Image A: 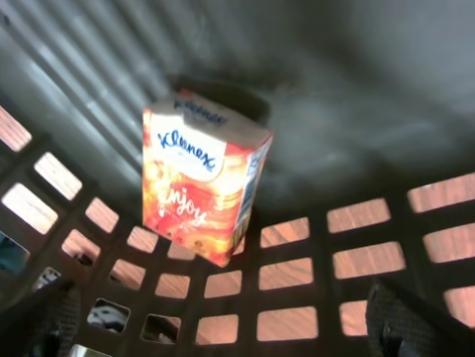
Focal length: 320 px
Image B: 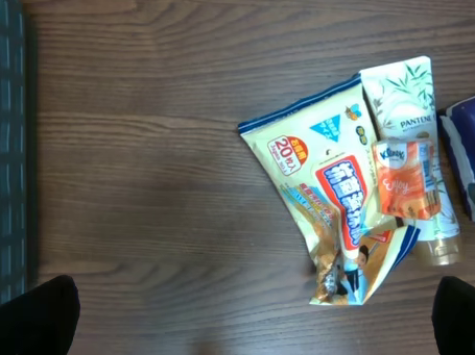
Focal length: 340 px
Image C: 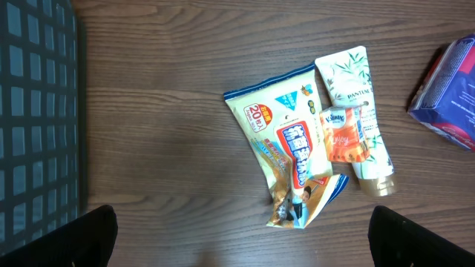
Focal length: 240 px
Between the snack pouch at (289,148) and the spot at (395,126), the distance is 18.3 cm.
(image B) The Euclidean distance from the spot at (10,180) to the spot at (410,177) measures 35.8 cm.
